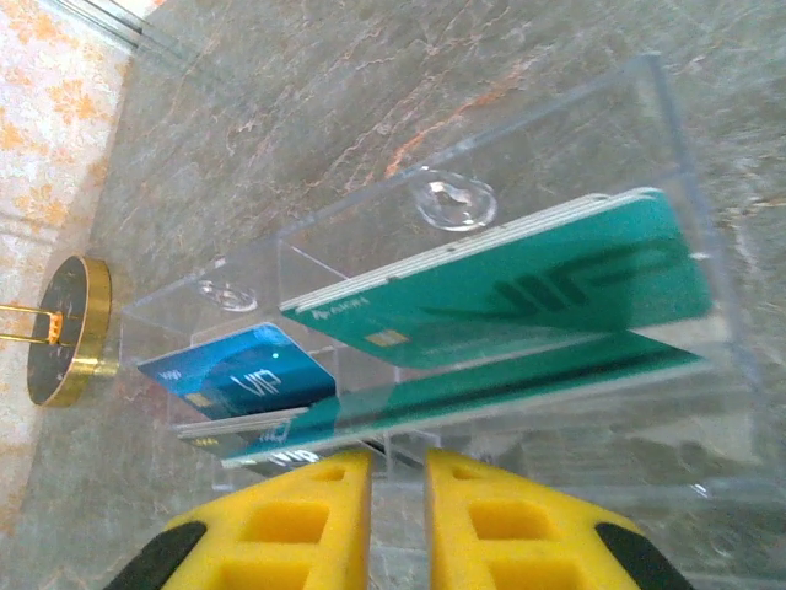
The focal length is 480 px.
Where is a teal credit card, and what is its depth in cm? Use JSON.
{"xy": [598, 263], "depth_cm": 9.2}
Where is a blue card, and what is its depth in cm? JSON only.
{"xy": [252, 371], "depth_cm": 16.1}
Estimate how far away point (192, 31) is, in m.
0.479
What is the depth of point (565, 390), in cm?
9.8
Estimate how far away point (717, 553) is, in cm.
13.6
